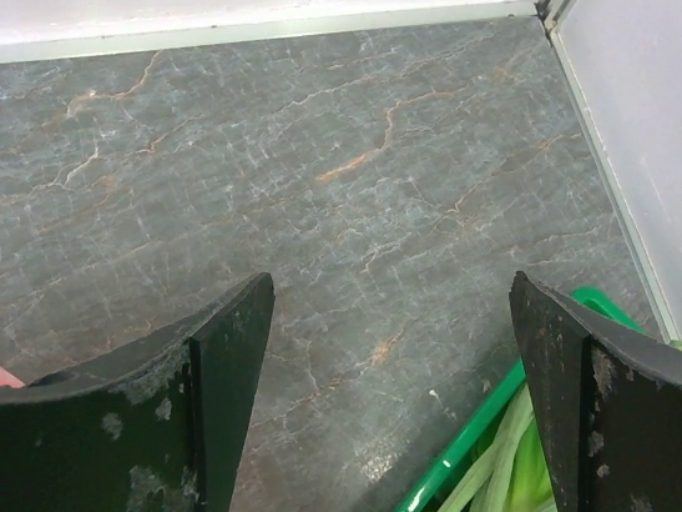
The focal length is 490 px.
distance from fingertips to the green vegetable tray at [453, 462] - 24.3 cm
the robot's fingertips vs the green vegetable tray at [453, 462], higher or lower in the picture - higher
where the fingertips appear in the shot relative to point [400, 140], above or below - below
